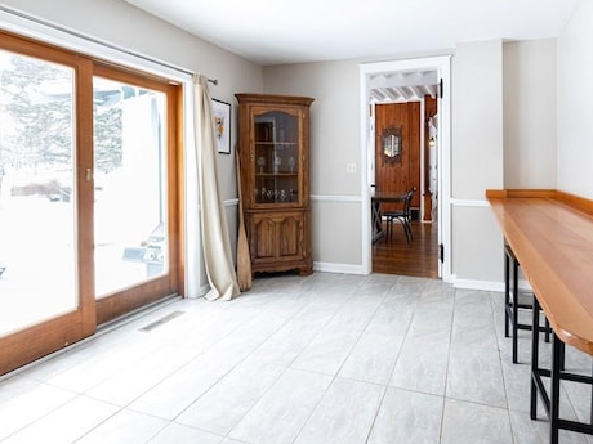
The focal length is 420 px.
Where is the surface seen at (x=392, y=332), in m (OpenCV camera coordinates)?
(0.70, 0.81, 3.08)

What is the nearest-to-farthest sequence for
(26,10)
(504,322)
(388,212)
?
(26,10)
(504,322)
(388,212)

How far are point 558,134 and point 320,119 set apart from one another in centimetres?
240

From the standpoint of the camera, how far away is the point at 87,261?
2910 mm

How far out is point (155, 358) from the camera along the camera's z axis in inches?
105

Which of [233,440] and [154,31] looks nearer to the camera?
[233,440]

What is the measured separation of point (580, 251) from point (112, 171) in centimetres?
300

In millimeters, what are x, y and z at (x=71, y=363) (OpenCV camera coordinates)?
(-1388, 873, 2589)

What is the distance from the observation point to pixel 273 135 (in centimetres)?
471

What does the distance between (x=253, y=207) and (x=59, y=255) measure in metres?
2.11

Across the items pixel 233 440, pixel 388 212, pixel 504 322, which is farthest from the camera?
pixel 388 212

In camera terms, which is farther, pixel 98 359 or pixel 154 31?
pixel 154 31

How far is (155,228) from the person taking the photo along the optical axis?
371 cm

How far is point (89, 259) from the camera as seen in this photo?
9.62 feet

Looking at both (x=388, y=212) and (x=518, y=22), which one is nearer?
(x=518, y=22)

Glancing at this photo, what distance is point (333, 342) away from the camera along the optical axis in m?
2.90

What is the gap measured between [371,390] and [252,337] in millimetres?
1030

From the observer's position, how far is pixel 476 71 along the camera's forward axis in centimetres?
408

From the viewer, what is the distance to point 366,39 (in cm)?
395

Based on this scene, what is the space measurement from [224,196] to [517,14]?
306 centimetres

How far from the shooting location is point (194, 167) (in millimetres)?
3828

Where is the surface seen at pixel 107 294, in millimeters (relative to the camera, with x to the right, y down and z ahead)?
(-1443, 550, 3201)

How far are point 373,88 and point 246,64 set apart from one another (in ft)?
10.1
